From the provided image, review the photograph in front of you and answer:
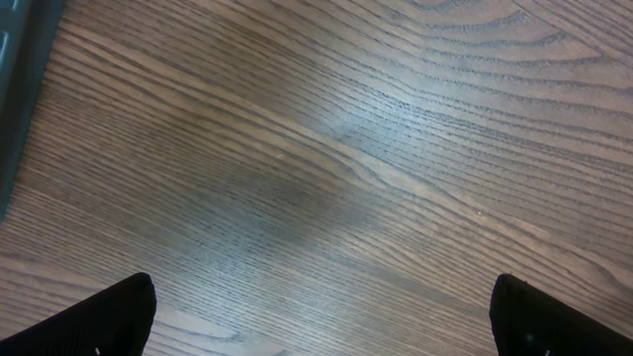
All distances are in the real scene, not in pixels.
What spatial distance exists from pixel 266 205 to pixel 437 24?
0.16 meters

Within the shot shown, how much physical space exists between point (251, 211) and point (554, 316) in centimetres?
18.1

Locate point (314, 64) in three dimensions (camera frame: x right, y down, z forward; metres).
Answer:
(-0.002, -0.072, 0.202)

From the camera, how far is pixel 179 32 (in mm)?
196

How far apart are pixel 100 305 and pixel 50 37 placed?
19.9 centimetres

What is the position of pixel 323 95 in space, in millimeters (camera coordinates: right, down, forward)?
(4, -54, 207)

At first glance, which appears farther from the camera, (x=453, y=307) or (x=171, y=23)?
(x=453, y=307)

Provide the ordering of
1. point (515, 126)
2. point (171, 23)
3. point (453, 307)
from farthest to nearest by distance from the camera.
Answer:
point (453, 307), point (515, 126), point (171, 23)

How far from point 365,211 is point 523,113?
0.12m

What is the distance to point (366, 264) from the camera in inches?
9.19

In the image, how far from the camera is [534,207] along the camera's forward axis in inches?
8.97

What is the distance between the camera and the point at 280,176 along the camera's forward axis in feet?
0.71

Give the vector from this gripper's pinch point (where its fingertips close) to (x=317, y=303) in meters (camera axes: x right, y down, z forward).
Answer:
(0.001, 0.059, 0.144)

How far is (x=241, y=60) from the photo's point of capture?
0.20 meters

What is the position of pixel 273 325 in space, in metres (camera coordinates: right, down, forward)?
(-0.034, 0.111, 0.242)

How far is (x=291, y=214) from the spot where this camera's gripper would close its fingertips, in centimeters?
13.0

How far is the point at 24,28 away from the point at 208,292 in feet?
0.63

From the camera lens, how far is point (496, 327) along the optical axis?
0.286ft

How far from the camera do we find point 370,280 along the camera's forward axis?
0.775 ft

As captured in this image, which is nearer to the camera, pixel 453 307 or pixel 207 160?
pixel 207 160

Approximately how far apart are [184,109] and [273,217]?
9.2 centimetres

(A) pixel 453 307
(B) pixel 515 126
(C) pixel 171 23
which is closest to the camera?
(C) pixel 171 23

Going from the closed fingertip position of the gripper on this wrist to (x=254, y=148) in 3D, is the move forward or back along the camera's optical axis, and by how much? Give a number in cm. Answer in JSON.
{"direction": "forward", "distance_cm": 11.7}

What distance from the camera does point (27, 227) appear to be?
0.722ft

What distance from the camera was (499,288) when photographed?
8.7cm

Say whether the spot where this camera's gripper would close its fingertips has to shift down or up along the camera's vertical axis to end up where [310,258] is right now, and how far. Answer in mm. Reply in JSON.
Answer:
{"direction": "down", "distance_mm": 23}

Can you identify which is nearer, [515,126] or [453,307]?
[515,126]
